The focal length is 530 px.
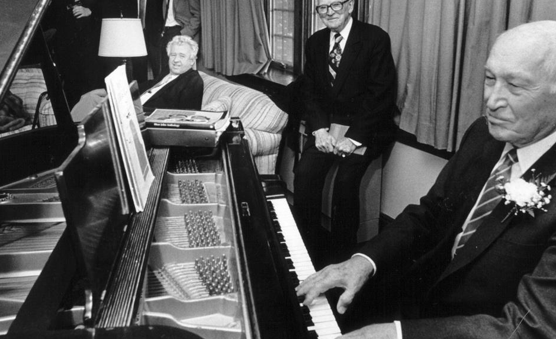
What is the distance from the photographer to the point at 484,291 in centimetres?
152

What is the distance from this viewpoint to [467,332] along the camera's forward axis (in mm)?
1319

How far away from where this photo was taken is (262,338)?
101 cm

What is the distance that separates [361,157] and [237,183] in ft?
6.40

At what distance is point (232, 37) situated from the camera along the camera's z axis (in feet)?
20.7

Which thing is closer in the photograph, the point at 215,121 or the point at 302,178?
the point at 215,121

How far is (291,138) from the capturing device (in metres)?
4.70

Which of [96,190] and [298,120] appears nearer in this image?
[96,190]

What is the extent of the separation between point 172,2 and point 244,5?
1690 millimetres

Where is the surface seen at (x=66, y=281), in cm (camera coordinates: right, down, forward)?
(-46, 24, 114)

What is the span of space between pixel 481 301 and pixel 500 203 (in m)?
0.30

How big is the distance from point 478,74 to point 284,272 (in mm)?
1996

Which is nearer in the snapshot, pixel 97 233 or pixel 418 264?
pixel 97 233

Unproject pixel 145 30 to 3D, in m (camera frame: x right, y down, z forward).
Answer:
(-1.76, -1.86, 7.08)

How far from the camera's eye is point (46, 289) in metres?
1.11

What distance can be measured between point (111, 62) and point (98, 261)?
6223 millimetres

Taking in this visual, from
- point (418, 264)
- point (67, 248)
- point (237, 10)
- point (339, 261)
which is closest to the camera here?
point (67, 248)

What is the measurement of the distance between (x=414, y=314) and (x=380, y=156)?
210 cm

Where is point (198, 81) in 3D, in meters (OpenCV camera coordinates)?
(-0.66, -0.73, 4.38)

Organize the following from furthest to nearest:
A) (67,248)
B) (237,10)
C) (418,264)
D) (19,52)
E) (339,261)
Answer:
(237,10) → (339,261) → (418,264) → (67,248) → (19,52)

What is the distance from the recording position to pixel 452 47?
2.97 m

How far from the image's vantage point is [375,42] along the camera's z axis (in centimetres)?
353

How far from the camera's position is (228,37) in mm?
6353
